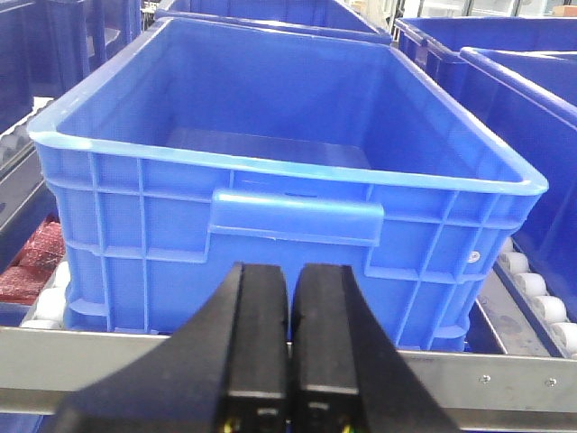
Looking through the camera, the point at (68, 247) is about 12.3 inches away.
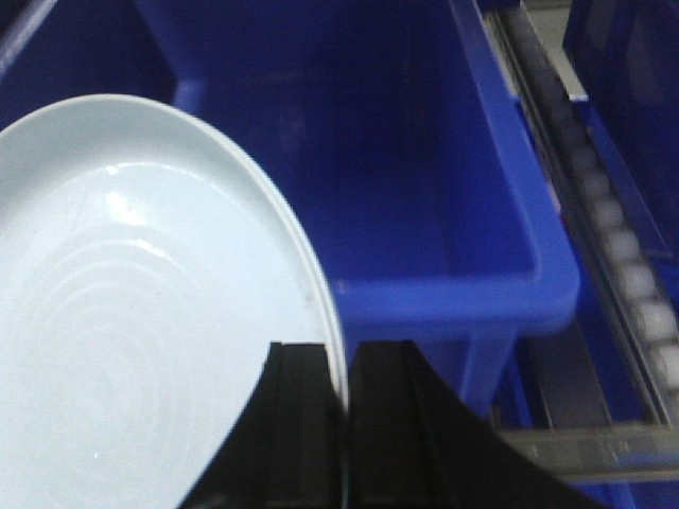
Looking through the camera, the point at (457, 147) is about 14.8 inches away.
